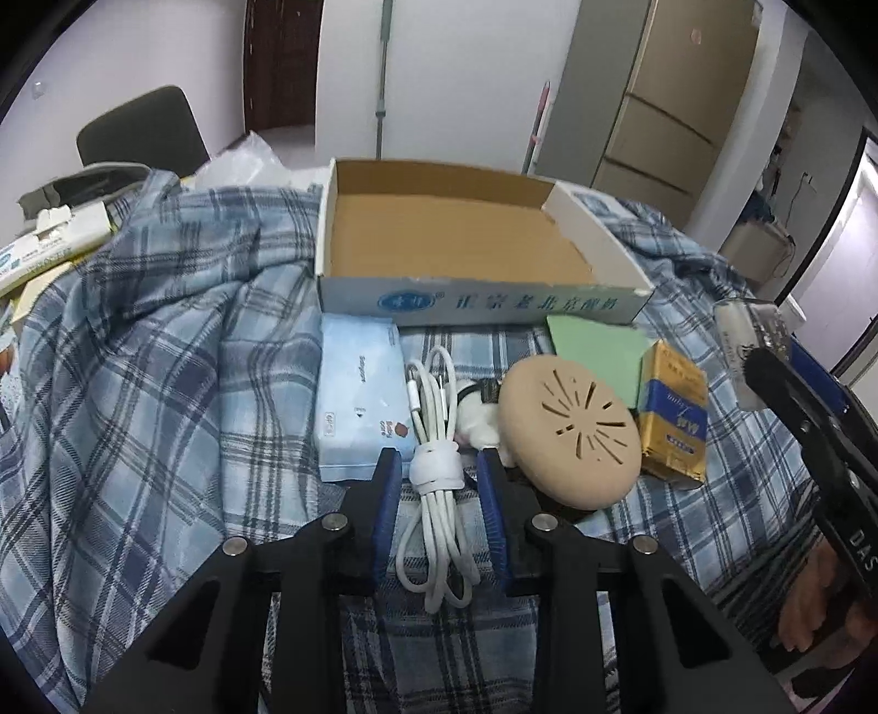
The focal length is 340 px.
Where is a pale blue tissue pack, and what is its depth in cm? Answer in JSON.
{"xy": [361, 415], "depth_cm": 13.6}
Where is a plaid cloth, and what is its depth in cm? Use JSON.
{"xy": [159, 435], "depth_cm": 12.4}
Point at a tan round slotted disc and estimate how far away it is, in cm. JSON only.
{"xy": [571, 435], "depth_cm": 13.4}
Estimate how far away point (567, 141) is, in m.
1.00
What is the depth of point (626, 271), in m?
0.24
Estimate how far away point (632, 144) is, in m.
0.76
